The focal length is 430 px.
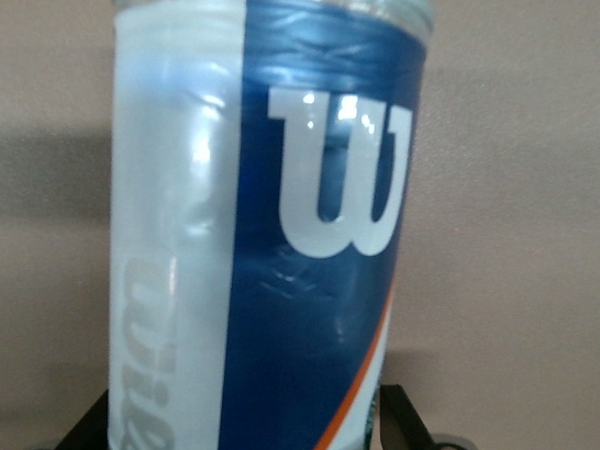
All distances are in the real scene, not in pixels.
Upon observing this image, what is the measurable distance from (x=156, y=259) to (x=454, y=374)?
0.416 feet

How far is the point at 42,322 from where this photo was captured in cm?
14.6

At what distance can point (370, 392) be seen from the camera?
11.2cm

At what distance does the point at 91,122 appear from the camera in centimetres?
13.7

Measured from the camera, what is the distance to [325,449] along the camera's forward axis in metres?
0.103

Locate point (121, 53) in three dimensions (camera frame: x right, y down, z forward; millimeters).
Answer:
(-40, -38, 94)

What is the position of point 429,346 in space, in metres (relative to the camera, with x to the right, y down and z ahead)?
(0.049, 0.046, 0.161)

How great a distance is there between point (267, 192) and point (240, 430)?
5.5 centimetres

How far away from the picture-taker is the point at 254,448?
0.315ft

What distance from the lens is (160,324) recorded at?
9.3 cm

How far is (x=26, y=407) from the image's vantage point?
0.151 m

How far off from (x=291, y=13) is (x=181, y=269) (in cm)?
5.6

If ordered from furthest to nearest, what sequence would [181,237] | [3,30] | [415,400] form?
[415,400]
[3,30]
[181,237]

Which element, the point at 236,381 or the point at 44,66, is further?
the point at 44,66

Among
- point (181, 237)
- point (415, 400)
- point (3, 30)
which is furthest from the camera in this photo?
point (415, 400)

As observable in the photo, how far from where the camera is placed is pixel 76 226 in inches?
5.60

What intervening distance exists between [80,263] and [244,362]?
0.276 feet

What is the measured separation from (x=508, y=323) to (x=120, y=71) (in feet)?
0.509

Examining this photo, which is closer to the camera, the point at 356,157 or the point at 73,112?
the point at 356,157

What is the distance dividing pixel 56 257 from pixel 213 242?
86 millimetres

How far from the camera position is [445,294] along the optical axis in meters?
0.158

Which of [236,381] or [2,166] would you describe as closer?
[236,381]

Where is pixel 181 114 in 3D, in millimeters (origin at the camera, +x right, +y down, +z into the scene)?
(-24, -23, 87)
